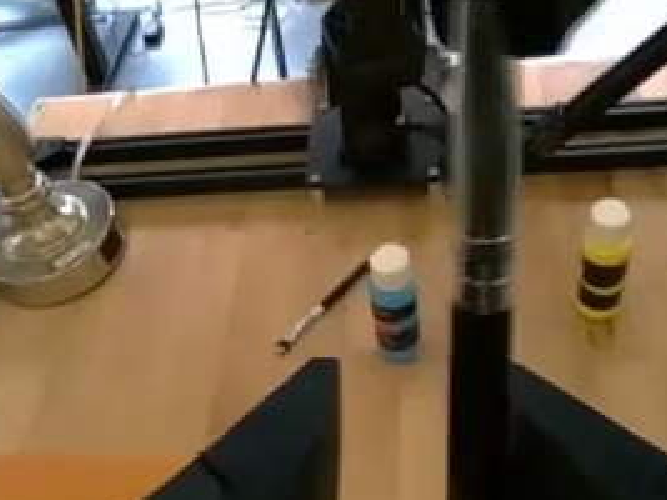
Query: Estimate the camera's range to the spot at x=48, y=108. (in inches) Use a full sentence.
Result: Looking through the camera, the spot at x=48, y=108 is about 34.8 in away.
Query: Which one is closer up, the spot at x=118, y=21 or the spot at x=500, y=36? Use a full sentence.
Result: Between the spot at x=118, y=21 and the spot at x=500, y=36, the one closer to the camera is the spot at x=500, y=36.
Query: The spot at x=143, y=321 is how far from the camera, in inches? Use a full sentence.
Result: Measured from the camera, the spot at x=143, y=321 is 26.5 in away.
Query: distance camera the spot at x=76, y=233
(in inches) Use a full sentence.
Result: The spot at x=76, y=233 lies at roughly 27.5 in from the camera.
Query: If you stretched a string from the spot at x=118, y=21 straight to the spot at x=76, y=233, how long would it be, in inches? Use a full sentence.
Result: As the crow flies, the spot at x=118, y=21 to the spot at x=76, y=233 is 83.5 in.
Query: Give me the range from the camera to the spot at x=580, y=101. (in inches) Use a full sentence.
Result: From the viewpoint of this photo, the spot at x=580, y=101 is 27.2 in away.
Query: Quick one: depth of the spot at x=360, y=321, in inches? Use a full sentence.
Result: Relative to the camera, the spot at x=360, y=321 sits at a depth of 25.3 in.
